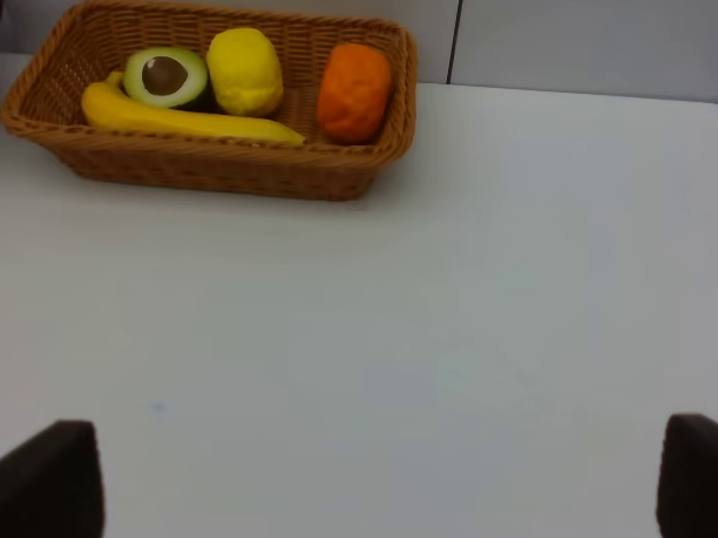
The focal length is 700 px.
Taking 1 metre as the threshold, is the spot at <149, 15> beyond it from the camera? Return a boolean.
False
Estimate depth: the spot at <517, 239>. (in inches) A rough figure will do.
21 inches
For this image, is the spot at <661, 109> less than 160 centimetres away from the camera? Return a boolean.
True
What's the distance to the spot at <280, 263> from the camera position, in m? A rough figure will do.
0.51 metres
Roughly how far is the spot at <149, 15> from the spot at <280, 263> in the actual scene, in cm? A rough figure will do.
27 centimetres
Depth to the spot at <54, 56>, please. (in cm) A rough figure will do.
56 centimetres
